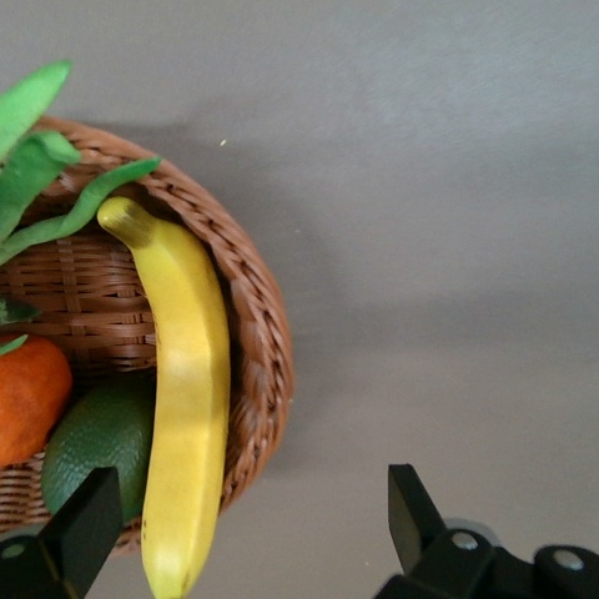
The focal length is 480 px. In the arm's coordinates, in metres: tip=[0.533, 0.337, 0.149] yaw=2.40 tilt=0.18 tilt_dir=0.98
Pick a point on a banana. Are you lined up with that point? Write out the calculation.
Banana: at (171, 258)
Spot straight below the gripper: (258, 371)
Gap right in the picture ≈ -0.040 m
Gap up in the picture ≈ 0.058 m
Picture right, in the arm's axes = (cos(yaw), sin(yaw)) = (cos(2.40), sin(2.40)) = (-0.737, 0.675)
Picture up, in the arm's axes = (-sin(yaw), cos(yaw)) = (-0.675, -0.737)
Move = gap right × picture right + gap up × picture up = -0.040 × (-0.737, 0.675) + 0.058 × (-0.675, -0.737) = (-0.010, -0.070) m
Goal = tip + move = (0.533, 0.337) + (-0.010, -0.070) = (0.523, 0.267) m
Length of the move = √((-0.010)² + (-0.070)²) = 0.071 m
Lined up (within 0.02 m)? 0.071 ≥ 0.02, so no
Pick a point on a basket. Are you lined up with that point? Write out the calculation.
Basket: at (79, 277)
Spot straight below the gripper: (258, 371)
Gap right in the picture ≈ -0.103 m
Gap up in the picture ≈ 0.038 m
Picture right, in the arm's axes = (cos(yaw), sin(yaw)) = (cos(2.40), sin(2.40)) = (-0.737, 0.675)
Picture up, in the arm's axes = (-sin(yaw), cos(yaw)) = (-0.675, -0.737)
Move = gap right × picture right + gap up × picture up = -0.103 × (-0.737, 0.675) + 0.038 × (-0.675, -0.737) = (0.050, -0.098) m
Goal = tip + move = (0.533, 0.337) + (0.050, -0.098) = (0.583, 0.239) m
Length of the move = √(0.050² + (-0.098)²) = 0.110 m
Lined up (within 0.02 m)? 0.110 ≥ 0.02, so no
